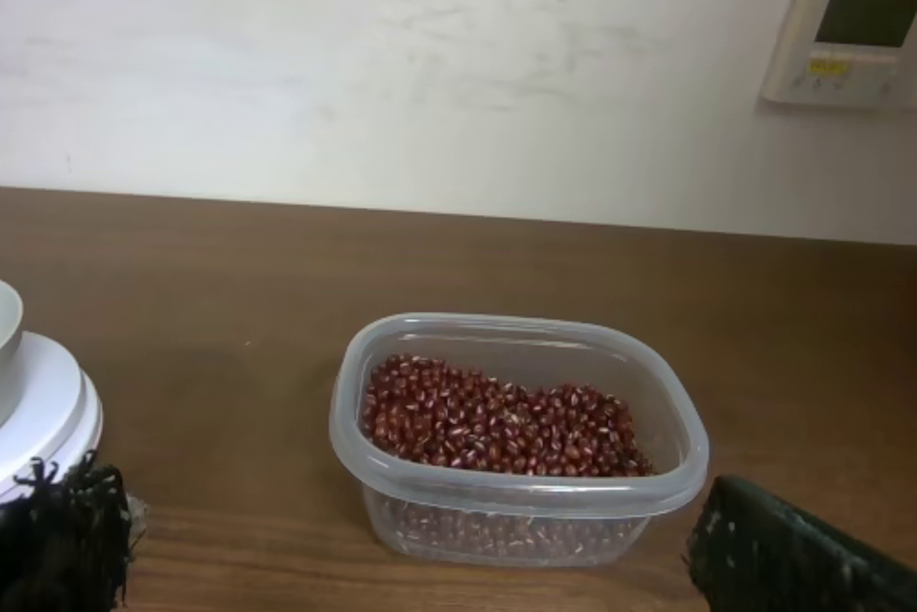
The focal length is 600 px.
the bowl at (452, 514) measured width: 15.6 centimeters
the bowl at (452, 514) depth from viewpoint: 24.3 centimeters
